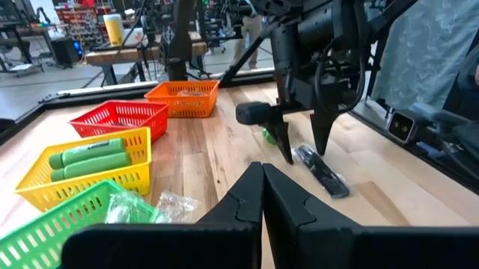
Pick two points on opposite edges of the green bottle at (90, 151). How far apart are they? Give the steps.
Physical size ≈ 12.2 cm
Opposite edges: (49, 162), (123, 143)
Apparent size = √((123 - 49)² + (162 - 143)²) = 76 px
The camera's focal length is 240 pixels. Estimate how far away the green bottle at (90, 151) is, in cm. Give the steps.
Distance from the camera = focal length × physical size / apparent size = 240 × 12.2 / 76 = 38.5 cm
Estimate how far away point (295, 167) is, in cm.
42.7
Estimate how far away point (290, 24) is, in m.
0.328
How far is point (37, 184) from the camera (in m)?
0.365
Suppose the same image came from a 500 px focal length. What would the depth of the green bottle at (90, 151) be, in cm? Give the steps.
Distance from the camera = focal length × physical size / apparent size = 500 × 12.2 / 76 = 80.3 cm
